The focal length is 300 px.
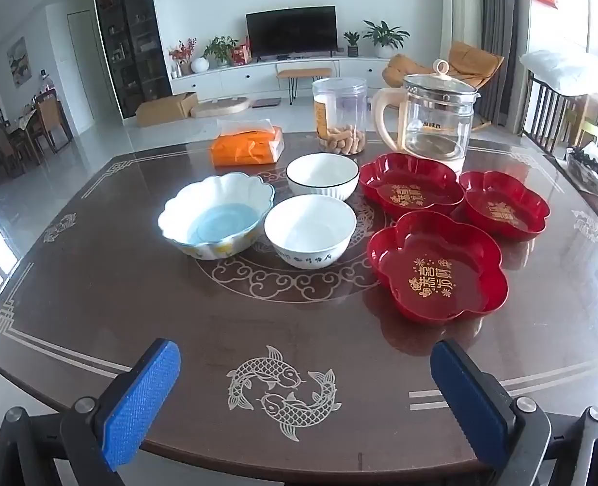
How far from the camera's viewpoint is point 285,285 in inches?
14.43

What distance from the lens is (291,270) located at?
38.4cm

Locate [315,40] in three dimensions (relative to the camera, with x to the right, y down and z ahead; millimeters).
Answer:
(153, -1972, 2427)

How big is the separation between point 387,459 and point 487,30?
9.800 feet

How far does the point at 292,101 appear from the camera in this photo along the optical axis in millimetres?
2674

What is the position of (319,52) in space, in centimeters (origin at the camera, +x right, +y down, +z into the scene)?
(19.4, -188.3, 250.7)

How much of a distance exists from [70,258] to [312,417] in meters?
0.512

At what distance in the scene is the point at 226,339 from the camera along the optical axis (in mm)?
315

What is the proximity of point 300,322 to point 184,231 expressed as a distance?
24.2 cm

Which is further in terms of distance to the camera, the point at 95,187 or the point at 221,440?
the point at 95,187

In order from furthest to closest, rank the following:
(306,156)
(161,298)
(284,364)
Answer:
1. (306,156)
2. (161,298)
3. (284,364)

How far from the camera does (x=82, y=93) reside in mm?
3166

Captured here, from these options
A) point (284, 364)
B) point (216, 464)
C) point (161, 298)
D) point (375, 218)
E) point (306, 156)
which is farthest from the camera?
point (306, 156)

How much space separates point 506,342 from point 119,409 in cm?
36.1

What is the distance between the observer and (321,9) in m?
2.192

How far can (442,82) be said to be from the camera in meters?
0.453

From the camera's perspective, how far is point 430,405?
236mm

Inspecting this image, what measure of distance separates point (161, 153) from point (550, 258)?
0.914 m

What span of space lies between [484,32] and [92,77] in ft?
15.914

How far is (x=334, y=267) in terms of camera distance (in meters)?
0.381

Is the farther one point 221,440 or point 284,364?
point 284,364

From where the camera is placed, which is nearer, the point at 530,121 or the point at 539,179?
the point at 539,179

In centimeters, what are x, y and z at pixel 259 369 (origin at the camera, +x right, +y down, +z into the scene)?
(-4.1, 13.0, 28.5)
